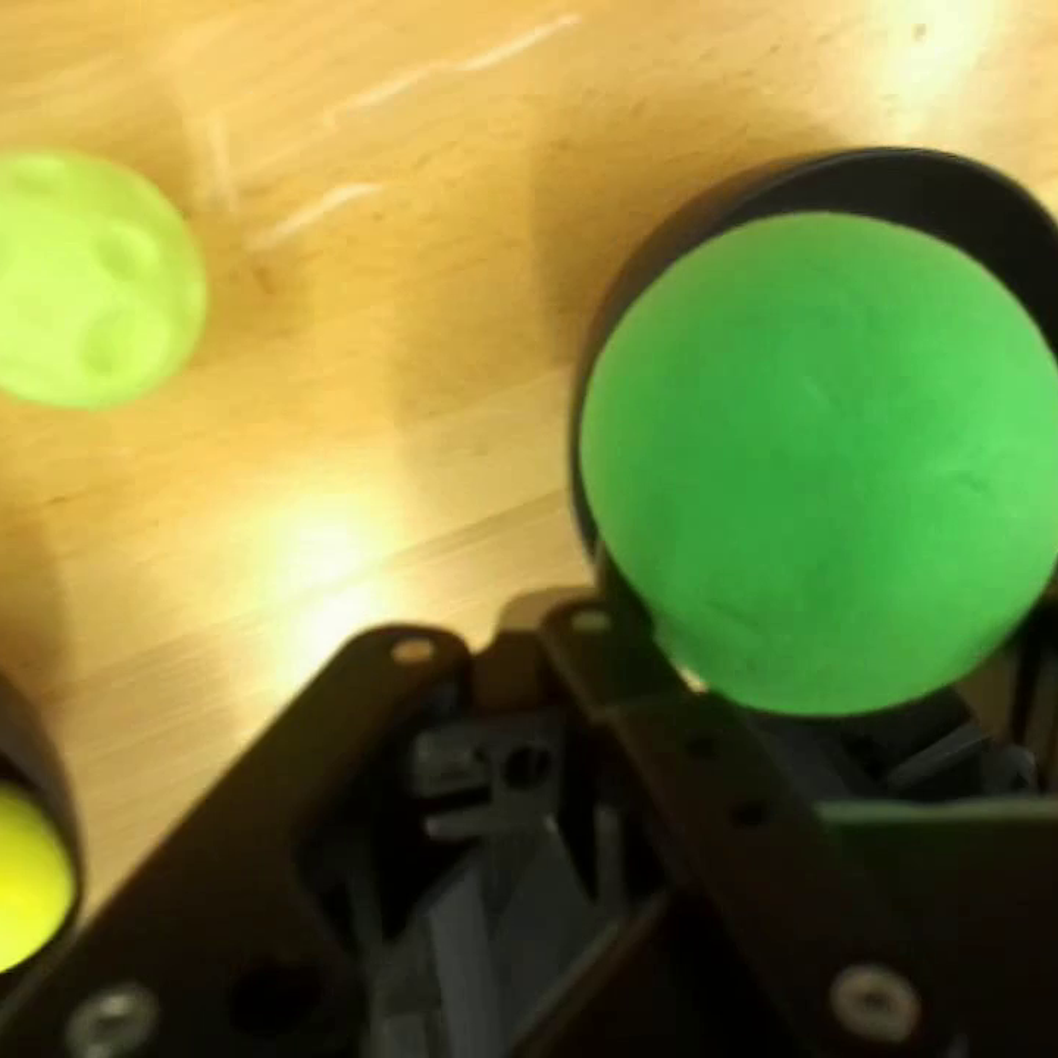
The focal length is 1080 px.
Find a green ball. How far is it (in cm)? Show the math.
Position in the image: (58, 266)
Opposite edges: (58, 152), (58, 404)
Size in the image = 404 - 152 = 252 px
True size: about 5.9 cm
Distance = focal length * true size / size in the image = 1080 * 5.9 / 252 = 25.3 cm
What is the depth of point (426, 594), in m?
0.39
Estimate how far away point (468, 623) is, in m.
0.40
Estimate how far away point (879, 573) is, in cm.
12.5
